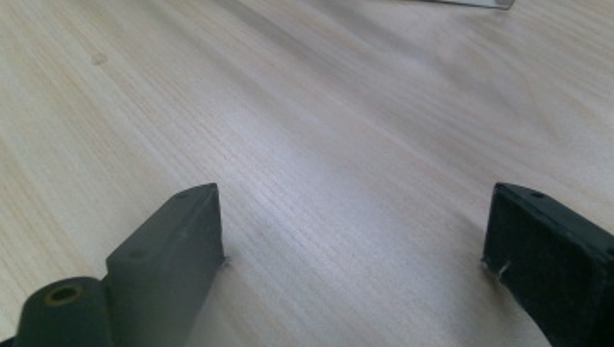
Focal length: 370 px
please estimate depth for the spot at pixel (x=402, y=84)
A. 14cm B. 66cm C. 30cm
A
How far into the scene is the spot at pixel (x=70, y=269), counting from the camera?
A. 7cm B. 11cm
B
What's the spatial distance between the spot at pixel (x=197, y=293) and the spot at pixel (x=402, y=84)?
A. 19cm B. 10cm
B
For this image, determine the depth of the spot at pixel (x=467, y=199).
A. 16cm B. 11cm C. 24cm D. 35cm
B
